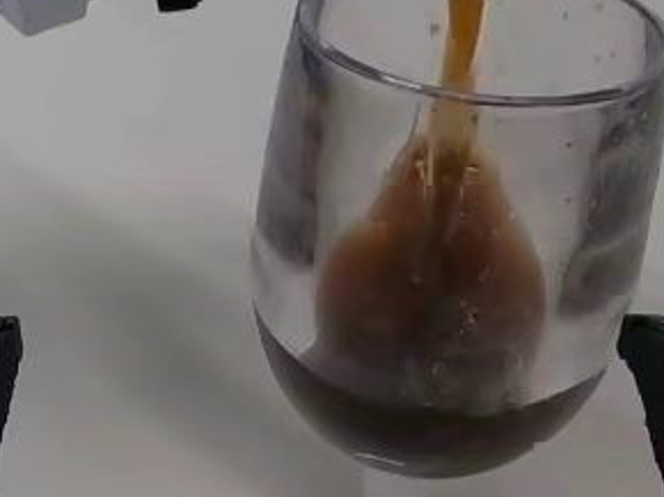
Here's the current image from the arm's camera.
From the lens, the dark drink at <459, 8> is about 16.4 cm away.
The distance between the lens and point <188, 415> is 30.7 cm.
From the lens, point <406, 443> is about 16.5 cm away.
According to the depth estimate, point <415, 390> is 16.0 cm from the camera.
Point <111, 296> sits 35.0 cm from the camera.
